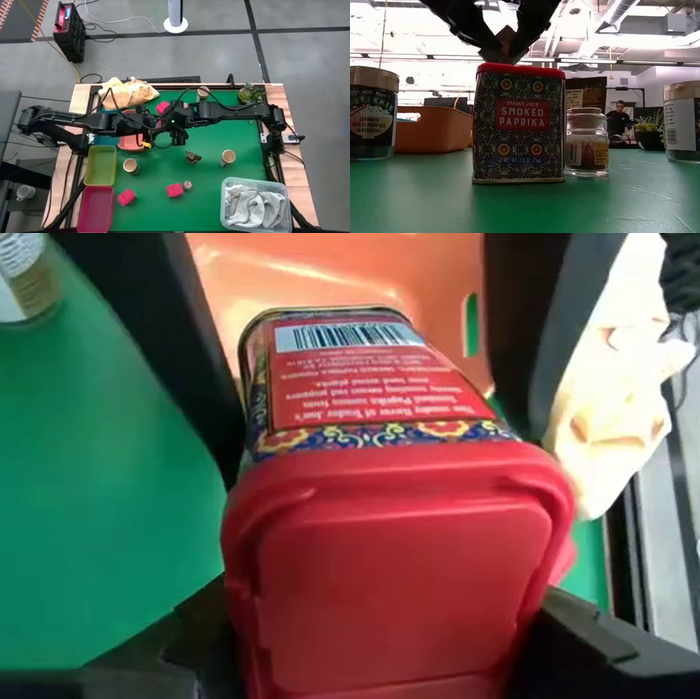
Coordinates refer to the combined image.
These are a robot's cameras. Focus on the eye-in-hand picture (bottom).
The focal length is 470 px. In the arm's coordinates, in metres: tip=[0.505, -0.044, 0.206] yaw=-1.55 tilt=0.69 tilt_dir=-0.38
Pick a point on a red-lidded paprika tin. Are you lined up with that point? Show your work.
Red-lidded paprika tin: pixel (362, 446)
Where the gripper would land, going straight down: (372, 571)
Error right in the image ≈ -0.023 m
Error up in the image ≈ 0.009 m
Image right, in the arm's axes = (cos(yaw), sin(yaw)) = (cos(-1.55), sin(-1.55)) = (0.021, -1.000)
Image up, in the arm's axes = (-sin(yaw), cos(yaw)) = (1.000, 0.021)
Move = error right × image right + error up × image up = -0.023 × (0.021, -1.000) + 0.009 × (1.000, 0.021) = (0.009, 0.023) m
Goal = tip + move = (0.505, -0.044) + (0.009, 0.023) = (0.514, -0.021) m
Distance to move = √(0.009² + 0.023²) = 0.025 m
Lined up (within 0.02 m)? 0.025 ≥ 0.02, so no
